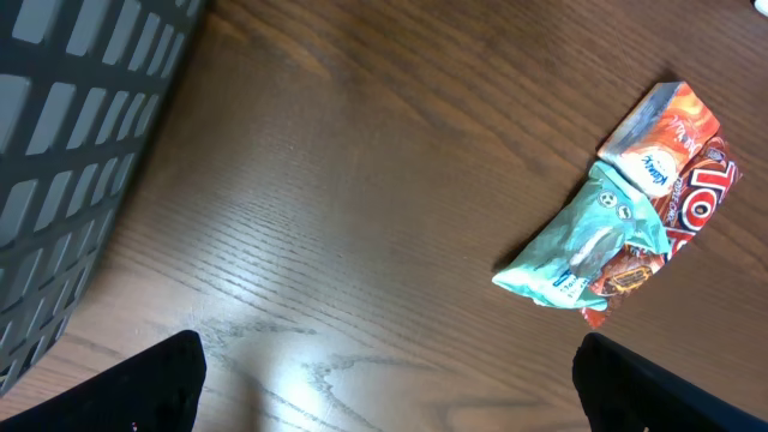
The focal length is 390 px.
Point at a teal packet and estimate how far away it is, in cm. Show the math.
Position in the image: (581, 245)
Opposite edges: (544, 305), (643, 194)
Size in the image = √((643 − 544)² + (305 − 194)²) = 149 px
Actual size ≈ 11.1 cm
Depth = focal length × actual size ÷ size in the image = 390 × 11.1 ÷ 149 = 29.1 cm
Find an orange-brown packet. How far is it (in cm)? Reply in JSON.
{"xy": [684, 151], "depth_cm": 28.1}
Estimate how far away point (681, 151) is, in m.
0.280
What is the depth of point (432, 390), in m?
0.335
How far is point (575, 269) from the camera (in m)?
0.284
